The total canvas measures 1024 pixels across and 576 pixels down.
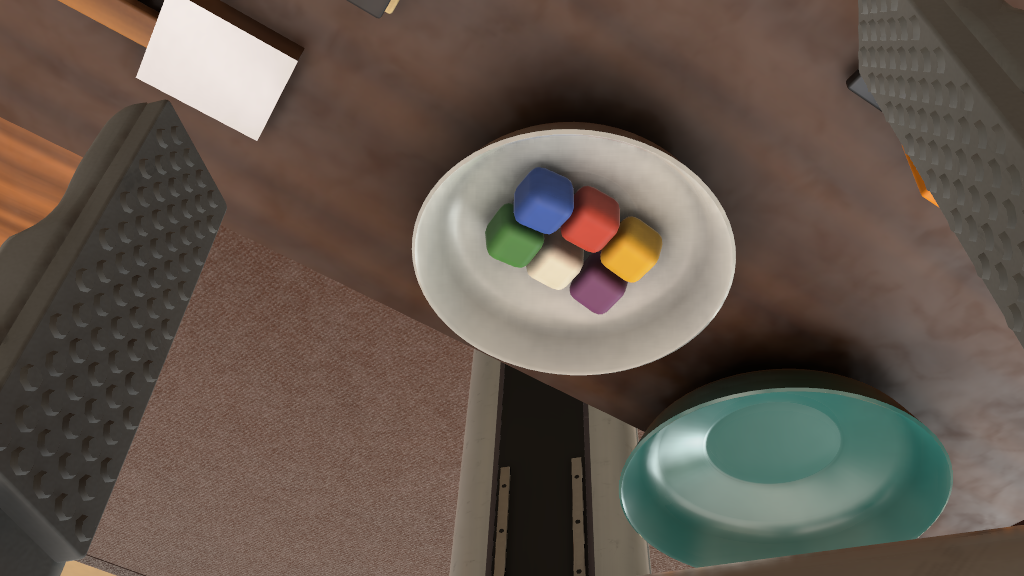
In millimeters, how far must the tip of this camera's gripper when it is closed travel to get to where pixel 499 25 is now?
341

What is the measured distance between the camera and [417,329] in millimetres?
1960

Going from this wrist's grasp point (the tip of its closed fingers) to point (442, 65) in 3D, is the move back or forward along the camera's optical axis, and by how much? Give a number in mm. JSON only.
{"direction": "forward", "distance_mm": 344}

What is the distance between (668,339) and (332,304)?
4.786 feet

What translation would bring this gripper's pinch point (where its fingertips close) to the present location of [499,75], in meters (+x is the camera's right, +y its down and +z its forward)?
(-0.006, -0.082, 0.345)

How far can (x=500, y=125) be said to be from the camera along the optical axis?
509 mm

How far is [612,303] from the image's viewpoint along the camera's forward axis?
21.22 inches

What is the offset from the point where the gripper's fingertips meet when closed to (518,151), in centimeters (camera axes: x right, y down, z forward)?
(0.4, -4.3, 35.9)

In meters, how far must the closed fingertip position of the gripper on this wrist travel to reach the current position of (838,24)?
0.362

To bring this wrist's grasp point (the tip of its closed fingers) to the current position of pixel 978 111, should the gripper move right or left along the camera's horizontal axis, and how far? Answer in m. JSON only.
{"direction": "right", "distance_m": 0.049}

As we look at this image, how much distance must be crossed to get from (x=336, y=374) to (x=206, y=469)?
0.569 m

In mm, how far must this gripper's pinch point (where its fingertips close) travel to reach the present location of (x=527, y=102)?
361

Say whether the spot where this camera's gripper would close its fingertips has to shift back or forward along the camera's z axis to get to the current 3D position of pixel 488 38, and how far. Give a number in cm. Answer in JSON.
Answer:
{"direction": "forward", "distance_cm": 33.1}

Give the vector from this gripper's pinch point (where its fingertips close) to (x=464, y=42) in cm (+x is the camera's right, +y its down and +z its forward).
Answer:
(-2.4, -9.6, 33.4)

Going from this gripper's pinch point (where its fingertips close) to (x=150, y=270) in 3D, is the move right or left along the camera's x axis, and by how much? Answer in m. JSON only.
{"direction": "left", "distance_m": 0.051}

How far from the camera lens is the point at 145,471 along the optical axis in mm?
2418

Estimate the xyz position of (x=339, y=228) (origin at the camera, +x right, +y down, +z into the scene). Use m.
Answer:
(-0.107, -0.037, 0.570)

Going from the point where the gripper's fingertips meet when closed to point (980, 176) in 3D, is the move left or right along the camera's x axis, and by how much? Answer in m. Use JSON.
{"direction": "right", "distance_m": 0.050}

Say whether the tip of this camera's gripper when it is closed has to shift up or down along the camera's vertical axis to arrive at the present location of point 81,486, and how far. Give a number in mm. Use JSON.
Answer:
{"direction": "down", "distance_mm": 55}

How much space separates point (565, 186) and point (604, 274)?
0.197 ft
